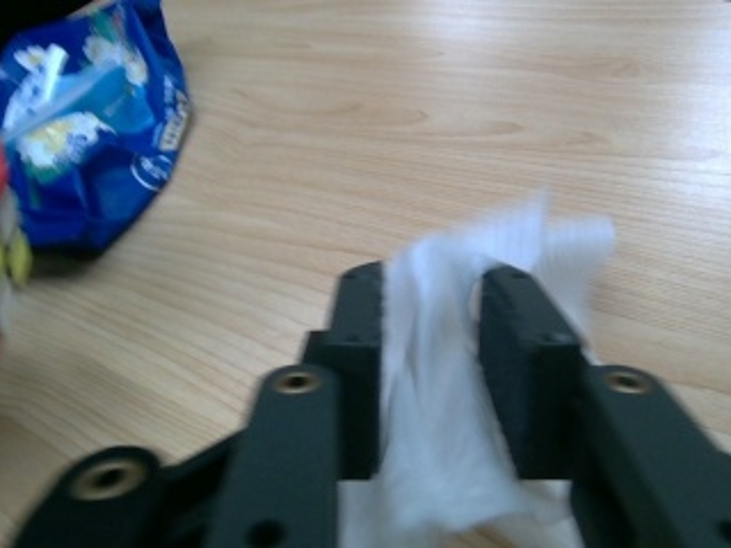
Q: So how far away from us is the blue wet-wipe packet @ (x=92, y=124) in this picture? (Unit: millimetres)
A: 269 millimetres
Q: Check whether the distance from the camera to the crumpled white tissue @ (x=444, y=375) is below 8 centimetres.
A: no
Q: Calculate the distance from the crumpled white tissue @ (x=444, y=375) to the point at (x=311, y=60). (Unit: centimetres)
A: 25.7 centimetres
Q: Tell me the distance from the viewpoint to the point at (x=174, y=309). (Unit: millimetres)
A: 212 millimetres
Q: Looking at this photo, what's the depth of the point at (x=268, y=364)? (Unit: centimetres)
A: 18.3 centimetres
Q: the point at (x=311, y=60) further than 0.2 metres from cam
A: yes
